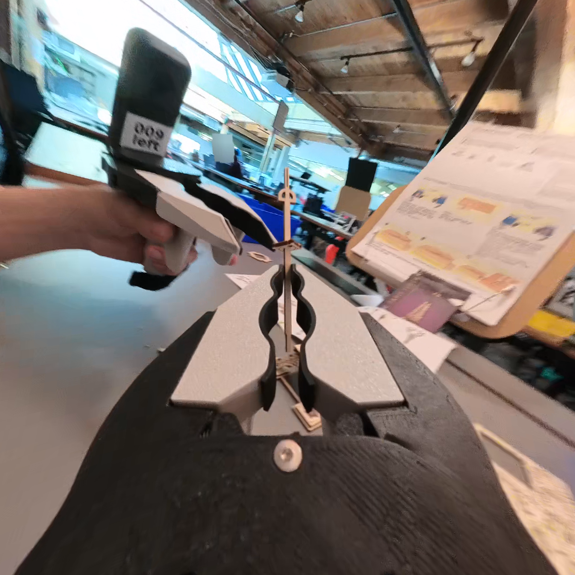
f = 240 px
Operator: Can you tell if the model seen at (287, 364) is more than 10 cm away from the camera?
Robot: yes
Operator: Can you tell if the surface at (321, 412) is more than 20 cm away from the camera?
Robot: no
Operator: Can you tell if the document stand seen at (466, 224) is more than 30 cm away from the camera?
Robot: yes
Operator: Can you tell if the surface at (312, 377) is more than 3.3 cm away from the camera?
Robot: yes
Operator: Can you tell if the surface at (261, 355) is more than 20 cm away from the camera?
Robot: no
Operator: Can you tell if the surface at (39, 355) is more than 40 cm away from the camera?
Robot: no
